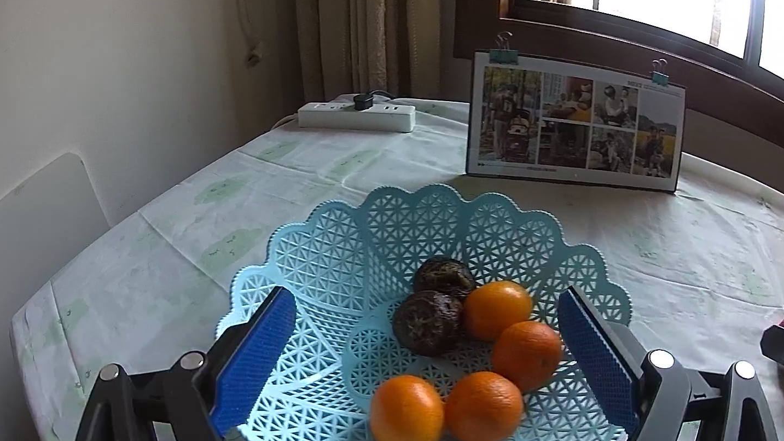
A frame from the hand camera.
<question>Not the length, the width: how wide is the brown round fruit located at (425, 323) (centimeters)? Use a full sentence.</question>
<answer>The estimated width of the brown round fruit located at (425, 323) is 4.0 centimeters.</answer>
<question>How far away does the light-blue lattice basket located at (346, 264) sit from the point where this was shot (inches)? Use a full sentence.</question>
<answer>The camera sees the light-blue lattice basket located at (346, 264) at a depth of 9.0 inches.</answer>
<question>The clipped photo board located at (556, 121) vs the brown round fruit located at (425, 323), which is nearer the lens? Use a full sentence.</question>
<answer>The nearer to the camera, of the clipped photo board located at (556, 121) and the brown round fruit located at (425, 323), is the brown round fruit.</answer>
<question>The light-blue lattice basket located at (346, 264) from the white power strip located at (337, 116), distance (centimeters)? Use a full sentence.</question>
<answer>Going straight from the light-blue lattice basket located at (346, 264) to the white power strip located at (337, 116) covers 33.0 centimeters.</answer>
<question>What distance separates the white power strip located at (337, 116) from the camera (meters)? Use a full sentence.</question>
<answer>From the lens, the white power strip located at (337, 116) is about 0.498 meters away.</answer>
